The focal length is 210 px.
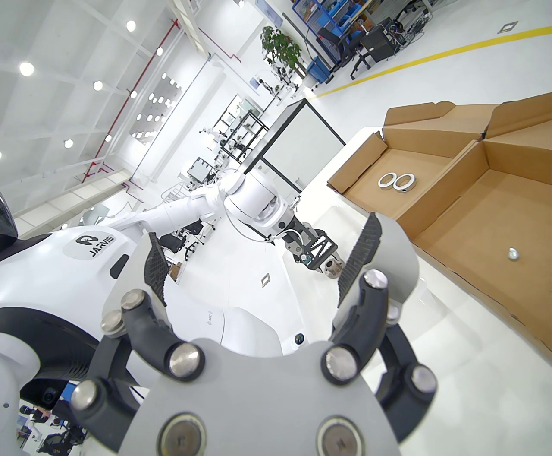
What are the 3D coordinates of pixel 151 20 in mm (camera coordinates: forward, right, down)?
(4037, -2386, -4199)

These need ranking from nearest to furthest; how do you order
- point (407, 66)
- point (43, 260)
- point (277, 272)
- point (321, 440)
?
point (321, 440), point (43, 260), point (277, 272), point (407, 66)

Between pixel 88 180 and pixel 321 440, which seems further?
pixel 88 180

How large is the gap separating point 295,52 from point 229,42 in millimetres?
2423

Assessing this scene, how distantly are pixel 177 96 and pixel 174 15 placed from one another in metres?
1.80

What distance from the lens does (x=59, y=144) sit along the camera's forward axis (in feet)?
13.89

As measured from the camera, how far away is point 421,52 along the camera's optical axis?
2239 millimetres

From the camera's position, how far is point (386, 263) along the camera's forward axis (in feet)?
0.28

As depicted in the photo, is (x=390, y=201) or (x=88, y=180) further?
(x=88, y=180)

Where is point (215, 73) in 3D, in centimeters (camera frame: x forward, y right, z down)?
(525.7, -132.1, -383.4)

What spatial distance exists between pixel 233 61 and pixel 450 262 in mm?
6454

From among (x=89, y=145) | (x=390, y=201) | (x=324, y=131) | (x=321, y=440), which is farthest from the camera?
(x=89, y=145)

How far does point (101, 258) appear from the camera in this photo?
14.47 inches

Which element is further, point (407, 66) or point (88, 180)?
point (88, 180)

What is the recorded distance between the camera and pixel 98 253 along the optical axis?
0.37 metres

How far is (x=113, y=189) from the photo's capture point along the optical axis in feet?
18.29

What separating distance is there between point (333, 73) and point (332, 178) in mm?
5002

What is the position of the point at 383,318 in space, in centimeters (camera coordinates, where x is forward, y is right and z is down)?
(6.5, 3.8, 3.2)

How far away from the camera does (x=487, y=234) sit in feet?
0.99

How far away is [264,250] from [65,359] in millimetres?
2275

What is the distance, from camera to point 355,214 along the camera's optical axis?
576mm

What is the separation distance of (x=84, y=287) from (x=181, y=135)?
6.16 meters

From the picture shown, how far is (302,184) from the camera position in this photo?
3.861 ft
